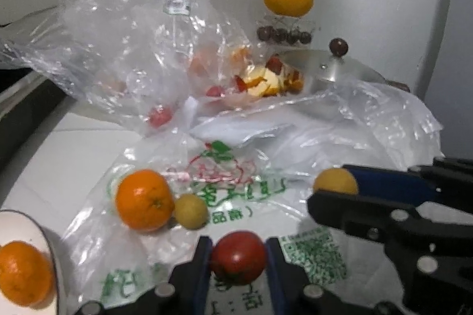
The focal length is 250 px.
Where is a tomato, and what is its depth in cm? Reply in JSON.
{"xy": [239, 256], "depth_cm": 10.5}
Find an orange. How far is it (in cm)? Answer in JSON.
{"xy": [143, 198], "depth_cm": 15.6}
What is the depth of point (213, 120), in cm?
19.9
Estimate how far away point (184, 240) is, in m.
0.18
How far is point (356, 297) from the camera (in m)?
0.15
